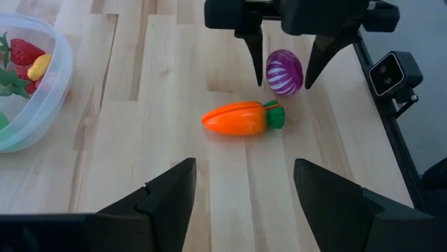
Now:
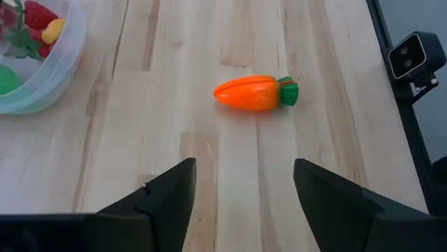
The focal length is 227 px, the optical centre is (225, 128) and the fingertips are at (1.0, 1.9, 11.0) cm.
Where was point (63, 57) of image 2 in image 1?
[50, 92]
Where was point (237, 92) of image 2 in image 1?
[225, 119]
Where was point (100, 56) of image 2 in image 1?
[88, 88]
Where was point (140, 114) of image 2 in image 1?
[129, 145]
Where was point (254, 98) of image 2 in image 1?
[242, 124]
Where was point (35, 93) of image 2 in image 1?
[22, 130]
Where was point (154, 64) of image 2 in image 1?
[142, 94]
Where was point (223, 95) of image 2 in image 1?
[211, 122]
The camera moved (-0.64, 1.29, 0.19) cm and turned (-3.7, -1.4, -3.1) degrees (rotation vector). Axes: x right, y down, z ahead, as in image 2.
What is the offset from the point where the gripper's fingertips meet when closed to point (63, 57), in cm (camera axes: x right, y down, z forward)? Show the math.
In image 1: (50, 92)
Lens distortion: small, but the parallax is too slight for a reliable depth
Depth: about 22.8 cm
Right of the camera: about -16.5 cm
Down from the camera: about -7.3 cm
Offset = (right, down, depth) - fingertips = (-16.5, -7.3, 22.8) - (1.0, 1.9, 11.0) = (-17.5, -9.2, 11.8) cm
Is that point where the fingertips would close? no
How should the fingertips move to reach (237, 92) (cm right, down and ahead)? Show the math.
In image 1: (225, 119)
Lens distortion: small
Without the rotation = (225, 119) rotated by (3.7, 1.4, 3.1) degrees = (231, 104)
Disparity in y = 104 - 92 = 12 px
Pixels from centre = 104 - 128 = -24 px
Depth = (focal length * move down - pixels from centre * move ahead) / disparity = (227 * 1.29 - (-24) * 0.19) / 12 = (292.83 - (-4.56)) / 12 = 297.39 / 12 = 24.8 cm
Right of the camera = (x - centre x) * depth / focal length = (237 - 225) * 24.8 / 227 = 1.3 cm
Down from the camera = (y - centre y) * depth / focal length = (92 - 128) * 24.8 / 227 = -3.9 cm
Offset = (right, down, depth) - fingertips = (1.3, -3.9, 24.8) - (1.0, 1.9, 11.0) = (0.3, -5.8, 13.8) cm
Is that point where the fingertips would close? no
